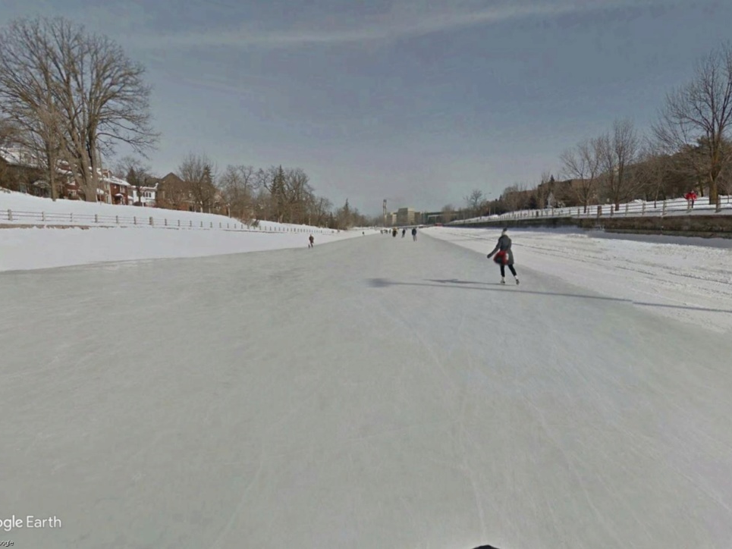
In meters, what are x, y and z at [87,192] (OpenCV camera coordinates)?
(-30.57, -9.04, 32.45)

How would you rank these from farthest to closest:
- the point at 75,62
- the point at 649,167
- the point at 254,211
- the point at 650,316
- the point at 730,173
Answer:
the point at 254,211, the point at 649,167, the point at 75,62, the point at 730,173, the point at 650,316

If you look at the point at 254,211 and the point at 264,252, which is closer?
the point at 264,252

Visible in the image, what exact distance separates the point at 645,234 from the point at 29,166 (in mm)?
67952

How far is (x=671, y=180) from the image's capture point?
169 ft

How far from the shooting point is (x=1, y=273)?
1072 centimetres

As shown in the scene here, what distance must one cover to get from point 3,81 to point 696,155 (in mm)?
58358

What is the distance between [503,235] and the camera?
8.28 m

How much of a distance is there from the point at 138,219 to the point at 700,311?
39537mm

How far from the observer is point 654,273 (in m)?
9.77

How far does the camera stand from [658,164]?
3483cm

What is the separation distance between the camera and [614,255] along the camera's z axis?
46.3 feet

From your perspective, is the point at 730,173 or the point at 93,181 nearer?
the point at 730,173

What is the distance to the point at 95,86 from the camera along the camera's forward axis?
31.6 m

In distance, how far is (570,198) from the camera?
211 ft

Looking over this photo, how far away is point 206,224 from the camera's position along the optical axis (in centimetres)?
4205

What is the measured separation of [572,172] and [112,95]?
55.9 meters

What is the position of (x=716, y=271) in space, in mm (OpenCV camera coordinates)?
(10600, -91, 9527)

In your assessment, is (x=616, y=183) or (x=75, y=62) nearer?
(x=75, y=62)

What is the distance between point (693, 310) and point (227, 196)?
2921 inches

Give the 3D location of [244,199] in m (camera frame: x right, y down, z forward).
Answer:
(-26.99, -16.55, 66.33)

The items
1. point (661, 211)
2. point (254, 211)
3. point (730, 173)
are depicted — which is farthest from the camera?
point (254, 211)

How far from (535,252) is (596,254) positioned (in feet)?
9.68
